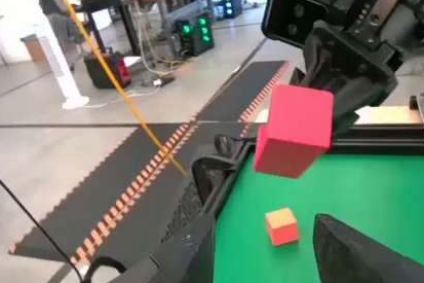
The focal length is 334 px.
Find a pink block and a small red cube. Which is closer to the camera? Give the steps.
Pink block: pixel (294, 130), depth ≈ 15.7 cm
Small red cube: pixel (281, 225), depth ≈ 38.7 cm
Comparison: 15.7 < 38.7
Closer: pink block
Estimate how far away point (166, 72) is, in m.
4.001
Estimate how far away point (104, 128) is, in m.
2.990
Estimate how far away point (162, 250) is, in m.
0.079
